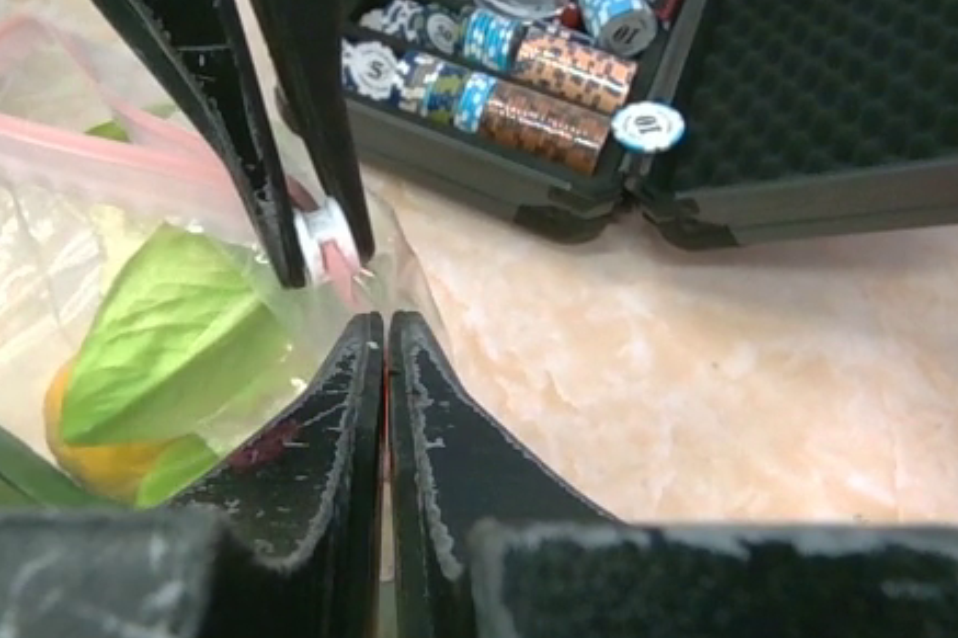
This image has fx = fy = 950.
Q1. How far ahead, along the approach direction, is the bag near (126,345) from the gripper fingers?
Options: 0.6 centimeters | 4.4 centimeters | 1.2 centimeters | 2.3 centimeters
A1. 2.3 centimeters

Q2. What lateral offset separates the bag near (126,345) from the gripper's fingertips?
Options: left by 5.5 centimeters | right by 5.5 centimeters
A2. left by 5.5 centimeters

